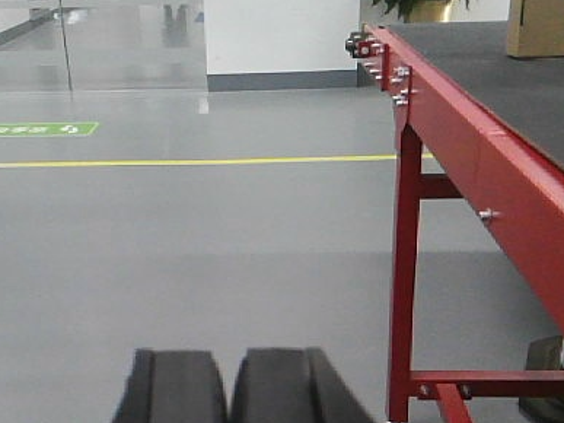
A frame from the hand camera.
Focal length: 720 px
sensor-to-surface at (295, 244) distance: 2.32 m
the red-framed table at (490, 165) distance from lens: 0.85 m
the surface at (560, 374) distance to camera: 1.49 m
